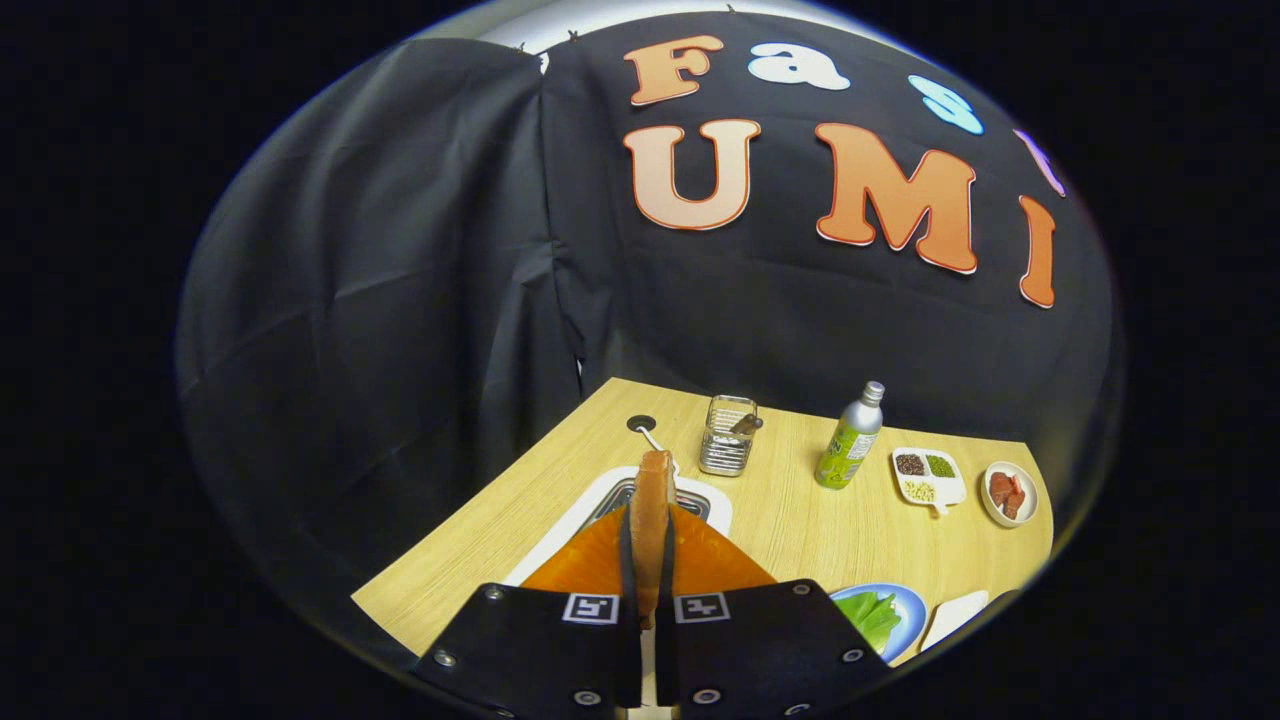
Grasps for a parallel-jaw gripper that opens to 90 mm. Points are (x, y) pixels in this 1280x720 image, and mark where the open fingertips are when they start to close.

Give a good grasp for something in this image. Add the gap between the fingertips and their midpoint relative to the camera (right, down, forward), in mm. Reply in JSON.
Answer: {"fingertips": [[849, 396], [887, 412]], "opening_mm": 60, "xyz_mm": [286, 46, 356]}

